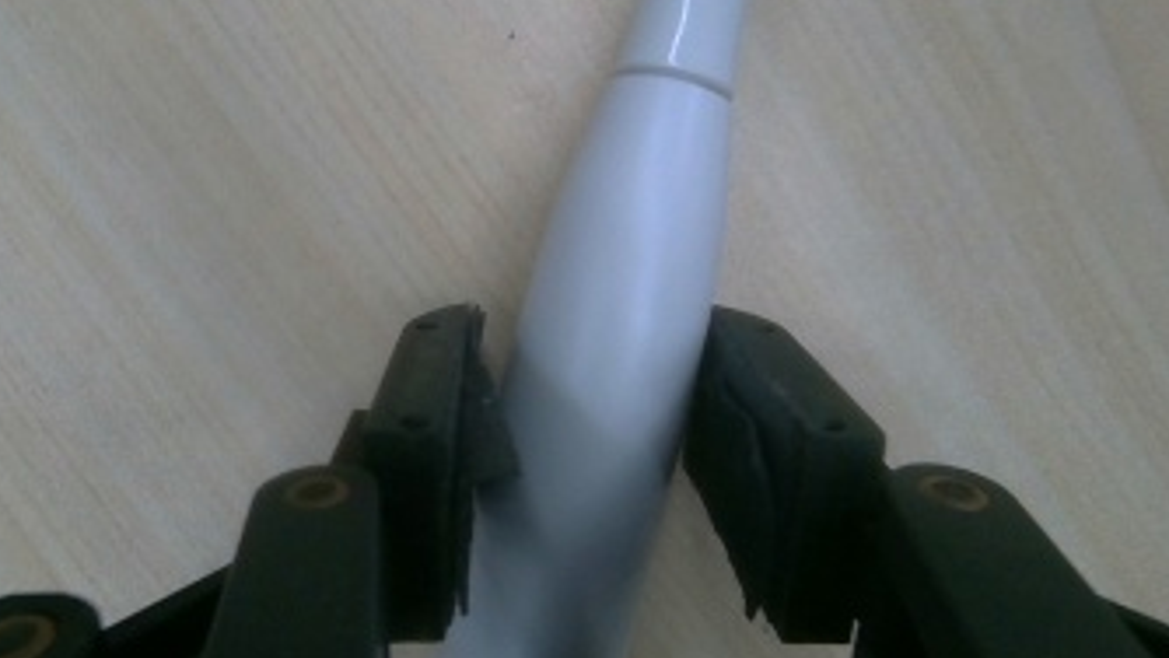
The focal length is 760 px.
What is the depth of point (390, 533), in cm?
7.1
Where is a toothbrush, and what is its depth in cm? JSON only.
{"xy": [614, 323], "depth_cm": 8.3}
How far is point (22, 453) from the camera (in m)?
0.12
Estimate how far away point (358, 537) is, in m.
0.06
